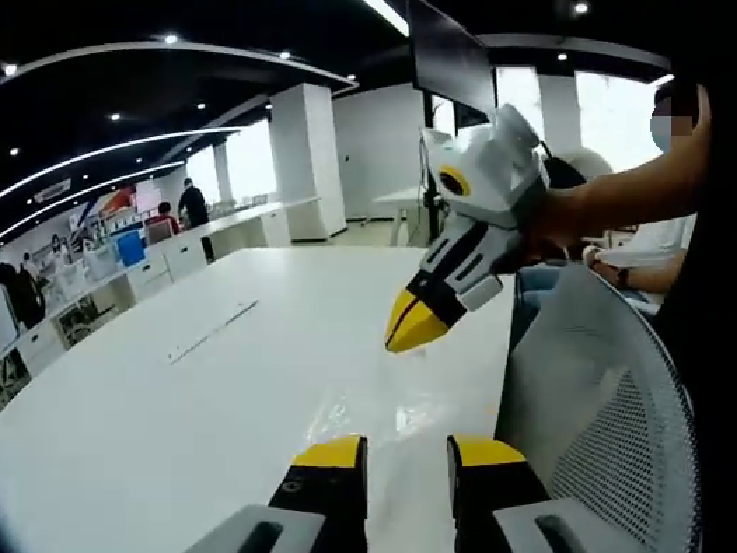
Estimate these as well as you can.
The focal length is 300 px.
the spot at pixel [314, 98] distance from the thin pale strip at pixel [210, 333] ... 442.8 centimetres
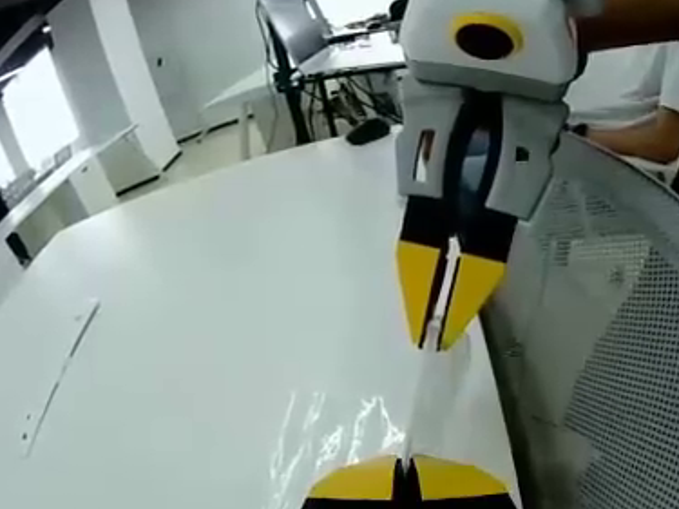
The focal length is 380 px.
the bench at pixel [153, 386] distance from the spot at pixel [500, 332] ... 37.3 centimetres
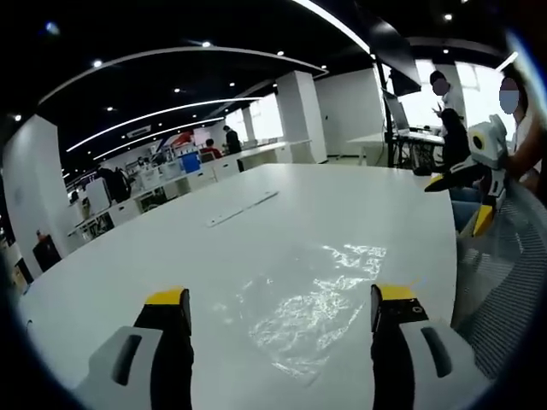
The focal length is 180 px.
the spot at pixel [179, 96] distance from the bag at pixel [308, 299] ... 517.8 centimetres
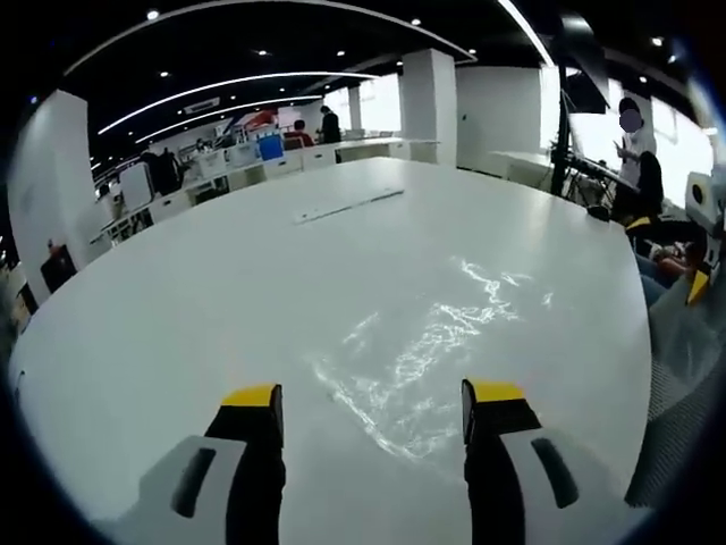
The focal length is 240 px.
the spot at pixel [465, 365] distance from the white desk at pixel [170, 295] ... 38.4 centimetres
